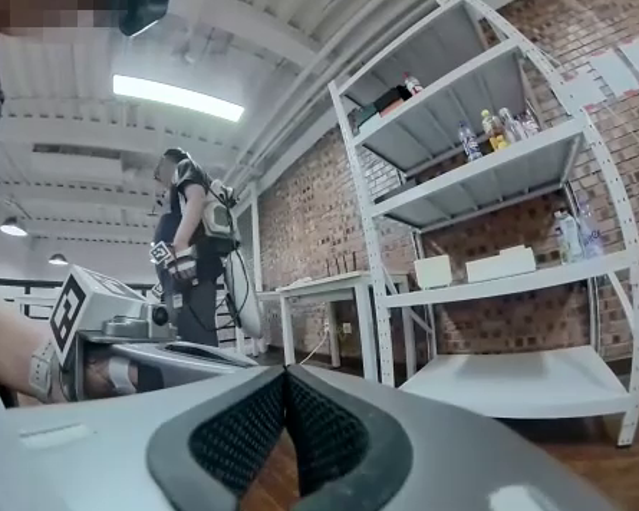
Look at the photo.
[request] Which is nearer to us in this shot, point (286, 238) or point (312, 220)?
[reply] point (312, 220)
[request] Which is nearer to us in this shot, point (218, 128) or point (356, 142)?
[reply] point (356, 142)
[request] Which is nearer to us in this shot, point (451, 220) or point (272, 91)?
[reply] point (451, 220)
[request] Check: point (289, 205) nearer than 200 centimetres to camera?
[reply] no
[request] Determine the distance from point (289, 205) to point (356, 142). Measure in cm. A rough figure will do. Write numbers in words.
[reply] one hundred fifty-seven centimetres
